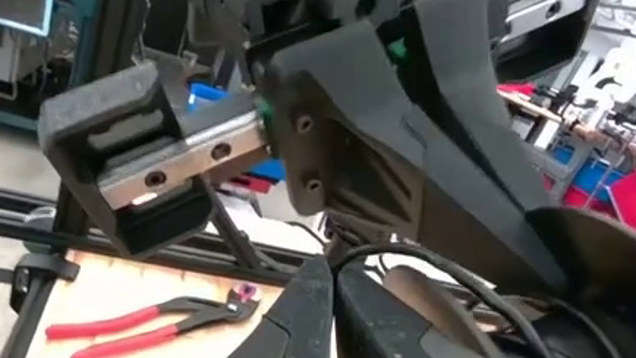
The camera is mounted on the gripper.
is the surface at 276,40 nearer to camera compared to the surface at 481,210
(Y/N) N
ok so the surface at 97,110 and the surface at 6,251, which one is further away from the camera in this shot the surface at 6,251
Distance of the surface at 372,104 from the lens (centimetres)? roughly 11.7 centimetres
